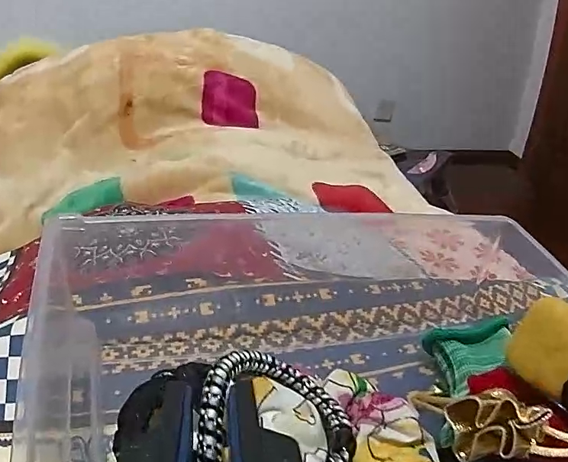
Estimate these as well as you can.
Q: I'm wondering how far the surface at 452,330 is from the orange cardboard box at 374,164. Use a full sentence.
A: I can't spot any orange cardboard box.
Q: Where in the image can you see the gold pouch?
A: 490,423
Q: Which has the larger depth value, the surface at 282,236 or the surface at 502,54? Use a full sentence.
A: Depth comparison of the surface at 282,236 and the surface at 502,54: the farther is the surface at 502,54.
